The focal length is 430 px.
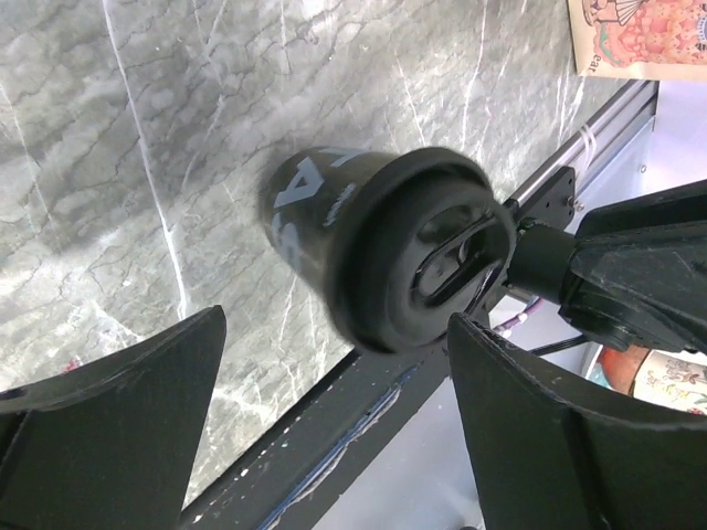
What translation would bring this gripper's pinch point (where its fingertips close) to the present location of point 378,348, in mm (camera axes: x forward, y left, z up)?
(17, -16, -13)

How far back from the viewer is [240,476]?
0.29 metres

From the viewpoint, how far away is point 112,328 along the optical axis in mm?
202

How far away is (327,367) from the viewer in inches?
12.13

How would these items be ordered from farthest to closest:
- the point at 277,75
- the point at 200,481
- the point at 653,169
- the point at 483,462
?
1. the point at 653,169
2. the point at 200,481
3. the point at 277,75
4. the point at 483,462

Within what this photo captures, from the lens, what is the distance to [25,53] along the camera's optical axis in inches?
5.88

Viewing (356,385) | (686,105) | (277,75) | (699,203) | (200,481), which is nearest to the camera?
(699,203)

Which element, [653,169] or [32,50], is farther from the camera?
[653,169]

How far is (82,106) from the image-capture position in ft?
0.54

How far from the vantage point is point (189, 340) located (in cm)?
11.6

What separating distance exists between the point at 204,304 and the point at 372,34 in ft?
0.56

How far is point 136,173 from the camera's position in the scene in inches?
7.28

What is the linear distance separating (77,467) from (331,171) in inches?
5.40

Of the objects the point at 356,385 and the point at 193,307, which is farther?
the point at 356,385

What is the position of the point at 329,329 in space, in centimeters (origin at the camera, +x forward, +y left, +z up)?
(29.7, 1.5, -4.2)

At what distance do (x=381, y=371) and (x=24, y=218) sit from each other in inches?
10.19

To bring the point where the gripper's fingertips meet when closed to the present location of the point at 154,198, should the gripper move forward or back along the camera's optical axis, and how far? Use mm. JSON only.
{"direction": "forward", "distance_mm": 44}

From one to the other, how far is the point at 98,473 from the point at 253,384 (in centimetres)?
19.9

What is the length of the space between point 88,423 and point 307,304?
0.666 feet

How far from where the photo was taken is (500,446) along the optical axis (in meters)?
0.10

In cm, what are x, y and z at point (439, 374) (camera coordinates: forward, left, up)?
(40.8, -8.2, -10.1)

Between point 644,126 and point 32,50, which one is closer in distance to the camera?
point 32,50

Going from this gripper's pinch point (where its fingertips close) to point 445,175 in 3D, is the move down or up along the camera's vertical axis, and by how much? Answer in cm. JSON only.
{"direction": "up", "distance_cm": 5.2}

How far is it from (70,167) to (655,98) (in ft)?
1.98

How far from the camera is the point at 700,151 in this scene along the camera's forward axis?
0.51m

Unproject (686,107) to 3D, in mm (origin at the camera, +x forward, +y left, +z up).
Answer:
(492, -385, 185)

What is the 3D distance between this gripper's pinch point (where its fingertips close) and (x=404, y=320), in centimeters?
2.9
